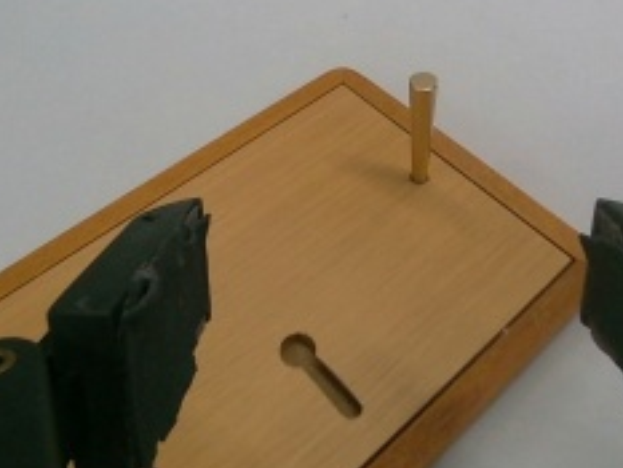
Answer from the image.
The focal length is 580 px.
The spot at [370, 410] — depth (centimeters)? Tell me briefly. The depth of the spot at [370, 410] is 14.9 centimeters.
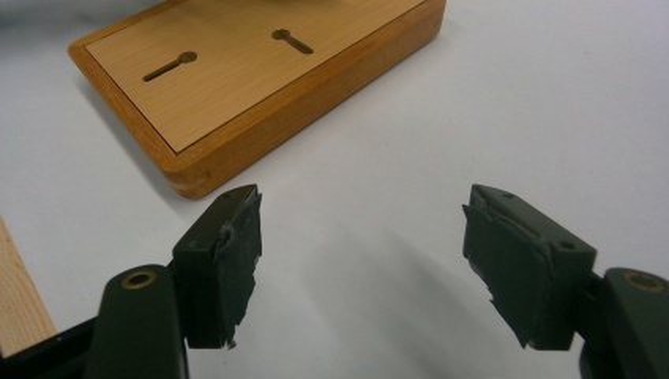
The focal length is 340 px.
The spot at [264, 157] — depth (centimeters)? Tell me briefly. The depth of the spot at [264, 157] is 15.9 centimeters.
